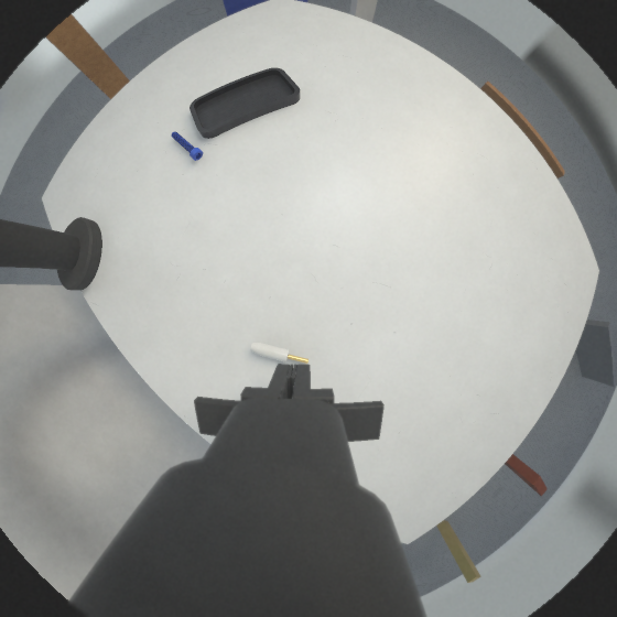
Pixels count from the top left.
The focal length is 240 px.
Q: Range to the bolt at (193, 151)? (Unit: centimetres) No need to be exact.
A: 18cm
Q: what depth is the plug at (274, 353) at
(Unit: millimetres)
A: 189mm
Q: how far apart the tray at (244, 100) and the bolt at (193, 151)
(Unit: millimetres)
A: 87mm
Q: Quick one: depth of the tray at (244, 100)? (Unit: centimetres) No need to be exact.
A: 18cm
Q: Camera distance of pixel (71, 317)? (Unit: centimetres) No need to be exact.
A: 34cm
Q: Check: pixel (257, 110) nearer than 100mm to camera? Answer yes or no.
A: No
